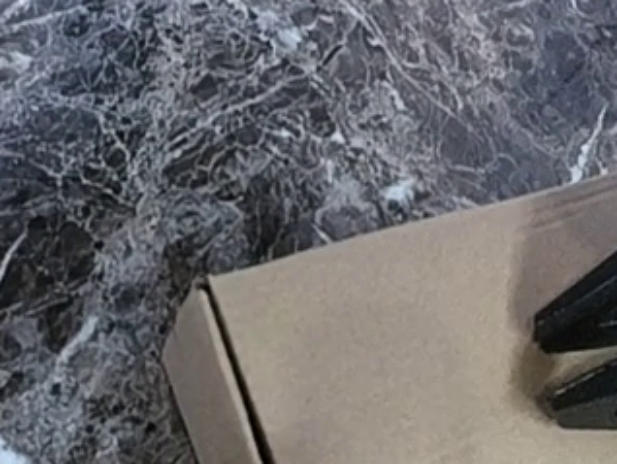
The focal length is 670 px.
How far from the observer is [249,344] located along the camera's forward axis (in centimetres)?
14.4

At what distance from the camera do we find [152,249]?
8.07 inches

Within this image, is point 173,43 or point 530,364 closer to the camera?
point 530,364

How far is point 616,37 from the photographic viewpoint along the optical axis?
35.5 cm

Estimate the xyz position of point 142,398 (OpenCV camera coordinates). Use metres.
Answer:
(-0.046, 0.048, 0.182)

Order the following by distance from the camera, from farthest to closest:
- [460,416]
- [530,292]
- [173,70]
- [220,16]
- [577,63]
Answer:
[577,63] > [220,16] > [173,70] > [530,292] > [460,416]

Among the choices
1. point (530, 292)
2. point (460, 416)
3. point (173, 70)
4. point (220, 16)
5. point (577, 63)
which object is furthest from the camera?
point (577, 63)

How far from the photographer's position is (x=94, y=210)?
0.671 feet

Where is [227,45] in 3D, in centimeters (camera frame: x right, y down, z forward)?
(-3.1, -7.4, 25.6)

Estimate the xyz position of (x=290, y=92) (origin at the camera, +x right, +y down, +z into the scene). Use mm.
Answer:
(-7, -54, 254)

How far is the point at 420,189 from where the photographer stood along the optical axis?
0.820ft

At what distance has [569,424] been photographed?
0.497 ft

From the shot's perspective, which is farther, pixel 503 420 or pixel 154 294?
pixel 154 294

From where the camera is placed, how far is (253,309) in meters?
0.148

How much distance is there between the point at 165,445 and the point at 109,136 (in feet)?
0.348

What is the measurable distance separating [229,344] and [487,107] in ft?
0.621

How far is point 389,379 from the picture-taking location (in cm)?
15.0

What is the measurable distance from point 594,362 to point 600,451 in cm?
2.5

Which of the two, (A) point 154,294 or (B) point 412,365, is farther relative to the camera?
(A) point 154,294

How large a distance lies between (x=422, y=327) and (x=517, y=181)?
13.1cm

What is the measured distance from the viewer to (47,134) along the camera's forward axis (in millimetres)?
212

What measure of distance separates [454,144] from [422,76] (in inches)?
1.41

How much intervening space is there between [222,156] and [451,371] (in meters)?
0.115
